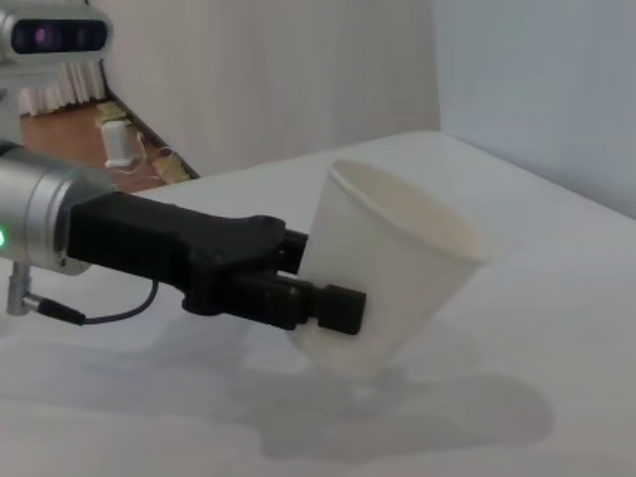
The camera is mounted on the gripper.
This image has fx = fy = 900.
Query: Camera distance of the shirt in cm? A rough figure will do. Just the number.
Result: shirt not found
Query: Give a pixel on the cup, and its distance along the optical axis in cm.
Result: 391,272, 38 cm
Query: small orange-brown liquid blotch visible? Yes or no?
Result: no
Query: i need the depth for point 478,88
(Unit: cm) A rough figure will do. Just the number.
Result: 83
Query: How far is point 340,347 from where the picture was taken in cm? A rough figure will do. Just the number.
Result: 40
